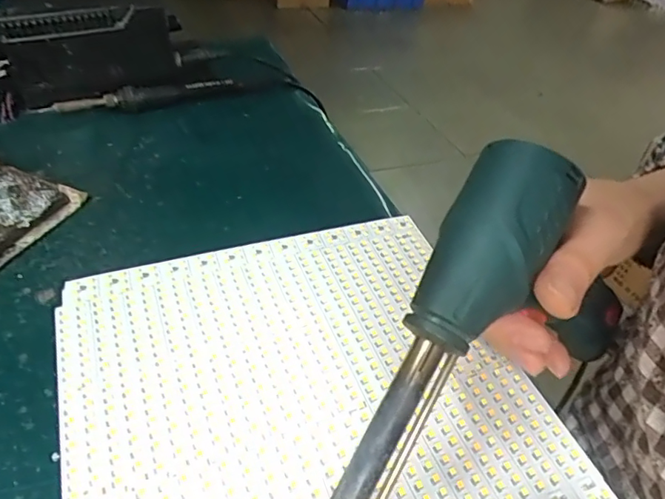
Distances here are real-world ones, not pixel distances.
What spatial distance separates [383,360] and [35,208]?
0.890 ft

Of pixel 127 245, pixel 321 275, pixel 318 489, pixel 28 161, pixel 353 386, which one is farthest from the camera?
pixel 28 161

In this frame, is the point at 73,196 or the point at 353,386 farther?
the point at 73,196

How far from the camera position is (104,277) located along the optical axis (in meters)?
0.32

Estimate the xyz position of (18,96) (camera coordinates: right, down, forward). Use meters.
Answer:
(-0.286, -0.139, 0.474)

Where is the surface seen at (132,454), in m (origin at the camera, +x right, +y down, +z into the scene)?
(-0.093, 0.095, 0.241)

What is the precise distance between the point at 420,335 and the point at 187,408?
0.427 feet

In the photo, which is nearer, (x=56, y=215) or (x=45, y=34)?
(x=56, y=215)

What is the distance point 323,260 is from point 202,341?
9.7cm

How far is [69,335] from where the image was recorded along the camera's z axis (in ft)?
0.94

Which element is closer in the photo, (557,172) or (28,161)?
(557,172)

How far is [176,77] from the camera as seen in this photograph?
0.51 meters

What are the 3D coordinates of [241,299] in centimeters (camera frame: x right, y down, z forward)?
(-5.5, 3.0, 31.5)

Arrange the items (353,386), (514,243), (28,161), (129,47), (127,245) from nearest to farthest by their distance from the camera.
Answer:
1. (514,243)
2. (353,386)
3. (127,245)
4. (28,161)
5. (129,47)

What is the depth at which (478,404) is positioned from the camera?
275mm

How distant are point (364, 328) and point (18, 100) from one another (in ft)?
1.30

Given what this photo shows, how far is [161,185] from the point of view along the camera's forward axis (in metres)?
0.43

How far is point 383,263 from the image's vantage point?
348 mm

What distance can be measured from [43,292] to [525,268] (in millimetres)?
298

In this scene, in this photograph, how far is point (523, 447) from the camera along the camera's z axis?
259mm

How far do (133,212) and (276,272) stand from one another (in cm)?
14.6

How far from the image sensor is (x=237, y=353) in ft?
0.94

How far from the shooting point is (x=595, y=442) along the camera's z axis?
0.28m
